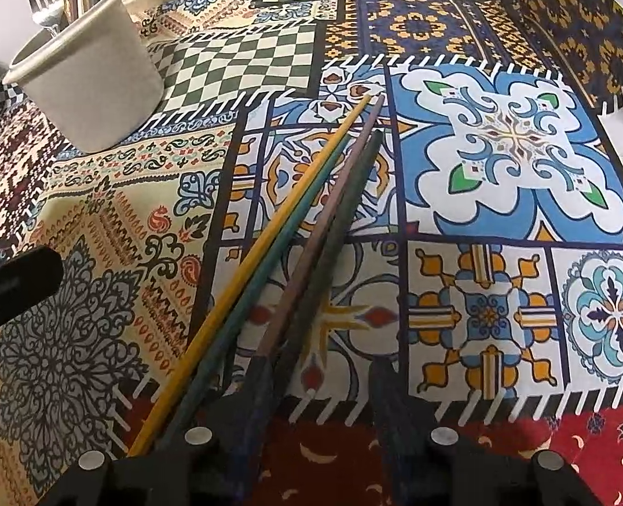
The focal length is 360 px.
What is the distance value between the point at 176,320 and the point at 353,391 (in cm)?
8.1

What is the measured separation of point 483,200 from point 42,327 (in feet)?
0.79

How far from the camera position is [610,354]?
0.11 m

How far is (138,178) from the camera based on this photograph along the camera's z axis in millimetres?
190

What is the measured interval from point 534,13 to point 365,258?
0.26 meters

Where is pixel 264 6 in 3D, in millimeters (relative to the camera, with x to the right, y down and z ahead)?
(-44, -233, 276)

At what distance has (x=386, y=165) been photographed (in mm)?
162

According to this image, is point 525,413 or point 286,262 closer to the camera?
point 525,413

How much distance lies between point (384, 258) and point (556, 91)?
176mm

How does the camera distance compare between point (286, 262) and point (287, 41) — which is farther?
point (287, 41)

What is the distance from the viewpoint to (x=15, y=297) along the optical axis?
96 mm

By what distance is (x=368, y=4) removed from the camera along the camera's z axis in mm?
247

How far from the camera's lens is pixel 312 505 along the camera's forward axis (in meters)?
0.10

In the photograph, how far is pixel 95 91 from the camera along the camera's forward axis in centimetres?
17.5

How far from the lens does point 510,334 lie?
0.391ft

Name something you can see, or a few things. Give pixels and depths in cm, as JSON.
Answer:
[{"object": "cup", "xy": [90, 84], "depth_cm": 16.9}, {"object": "chopsticks", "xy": [315, 251], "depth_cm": 14.8}]

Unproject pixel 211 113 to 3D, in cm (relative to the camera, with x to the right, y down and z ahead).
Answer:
(-6.2, -8.8, 20.5)

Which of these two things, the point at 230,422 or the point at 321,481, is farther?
the point at 321,481
